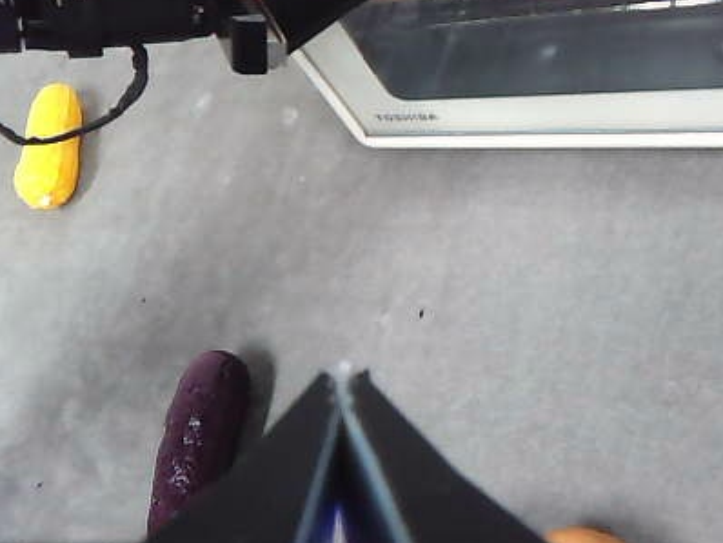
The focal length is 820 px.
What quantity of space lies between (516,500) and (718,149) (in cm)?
21.8

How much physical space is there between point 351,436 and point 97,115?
665mm

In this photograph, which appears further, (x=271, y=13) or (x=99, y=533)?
(x=99, y=533)

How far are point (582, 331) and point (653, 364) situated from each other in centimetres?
3.9

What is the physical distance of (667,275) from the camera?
43.0 centimetres

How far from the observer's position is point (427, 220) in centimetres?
51.0

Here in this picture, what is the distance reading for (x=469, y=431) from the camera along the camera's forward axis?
437mm

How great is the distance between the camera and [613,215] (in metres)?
0.458

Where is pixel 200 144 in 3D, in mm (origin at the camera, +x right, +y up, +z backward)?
(-126, 100, -637)

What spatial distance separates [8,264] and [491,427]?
434 mm

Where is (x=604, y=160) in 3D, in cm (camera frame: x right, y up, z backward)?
(14.1, 6.5, -47.6)

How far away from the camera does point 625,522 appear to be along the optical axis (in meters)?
0.385

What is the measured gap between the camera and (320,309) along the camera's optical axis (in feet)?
1.684

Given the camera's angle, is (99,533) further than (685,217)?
Yes

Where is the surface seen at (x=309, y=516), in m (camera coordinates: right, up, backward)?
(-0.006, -0.026, -0.090)

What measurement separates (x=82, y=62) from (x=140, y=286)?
28.7 centimetres

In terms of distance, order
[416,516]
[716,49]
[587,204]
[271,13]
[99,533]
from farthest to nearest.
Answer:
[99,533], [587,204], [716,49], [271,13], [416,516]

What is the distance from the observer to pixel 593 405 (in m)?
0.415

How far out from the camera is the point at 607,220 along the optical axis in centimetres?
45.9

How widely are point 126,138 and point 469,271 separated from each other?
1.134 feet

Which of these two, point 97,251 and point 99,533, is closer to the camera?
point 99,533

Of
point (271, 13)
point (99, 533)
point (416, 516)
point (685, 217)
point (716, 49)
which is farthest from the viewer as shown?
point (99, 533)

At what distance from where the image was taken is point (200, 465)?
0.456 metres
